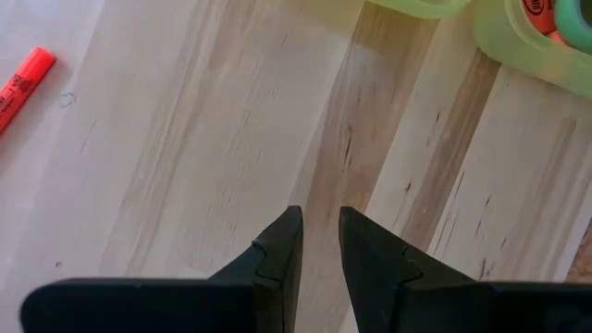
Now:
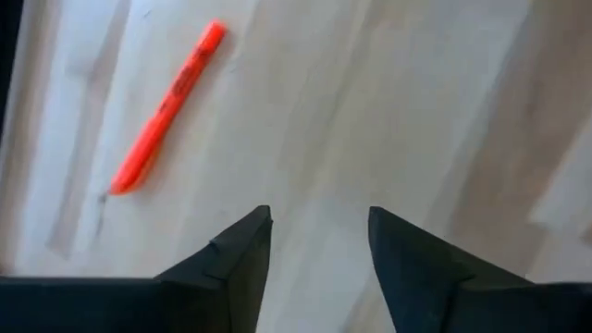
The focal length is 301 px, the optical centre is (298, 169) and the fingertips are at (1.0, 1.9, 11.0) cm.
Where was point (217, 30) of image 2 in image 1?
[44, 58]
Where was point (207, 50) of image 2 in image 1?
[31, 80]
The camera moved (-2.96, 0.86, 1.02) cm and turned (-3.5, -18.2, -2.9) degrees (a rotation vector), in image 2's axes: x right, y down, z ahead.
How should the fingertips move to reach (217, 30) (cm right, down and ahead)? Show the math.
Match in image 1: (44, 58)
Lens distortion: small, but the parallax is too slight for a reliable depth
Depth by eye ≈ 17.8 cm
Right of the camera = (x − centre x) × depth ÷ focal length = (217 − 298) × 17.8 ÷ 301 = -4.8 cm
Down from the camera = (y − centre y) × depth ÷ focal length = (30 − 169) × 17.8 ÷ 301 = -8.2 cm
Offset = (right, down, depth) − fingertips = (-4.8, -8.2, 17.8) − (1.0, 1.9, 11.0) = (-5.8, -10.1, 6.8) cm
Between the fingers? no
